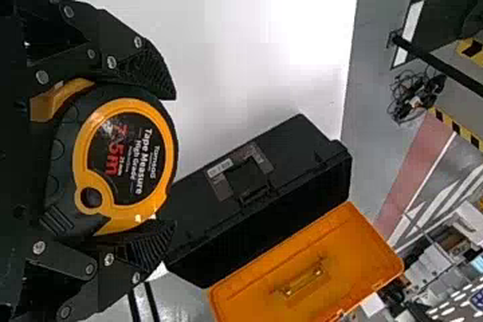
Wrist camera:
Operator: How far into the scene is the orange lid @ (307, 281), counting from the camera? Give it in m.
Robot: Around 0.591m.
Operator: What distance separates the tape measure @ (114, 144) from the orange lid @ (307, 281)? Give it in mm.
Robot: Around 542mm.
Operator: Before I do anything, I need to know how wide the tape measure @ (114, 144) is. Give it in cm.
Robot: Around 6.2cm.
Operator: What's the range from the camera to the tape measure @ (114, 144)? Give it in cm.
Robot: Around 13.4cm.
